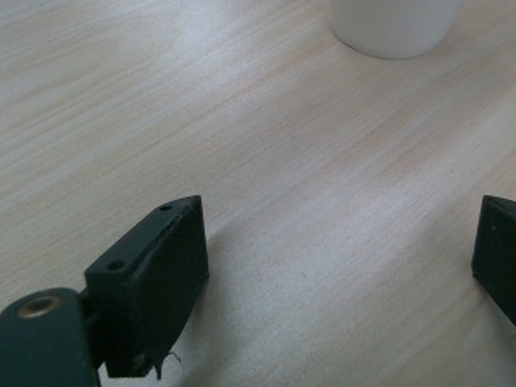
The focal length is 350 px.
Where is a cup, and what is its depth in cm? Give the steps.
Position in the image: (391, 28)
Opposite edges: (332, 29), (447, 29)
Apparent span = 447 − 332 = 115 px
Physical span ≈ 4.9 cm
Depth = focal length × physical span ÷ apparent span = 350 × 4.9 ÷ 115 = 14.9 cm
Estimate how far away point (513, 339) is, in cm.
10.0
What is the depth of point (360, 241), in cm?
11.6
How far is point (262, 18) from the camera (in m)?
0.163
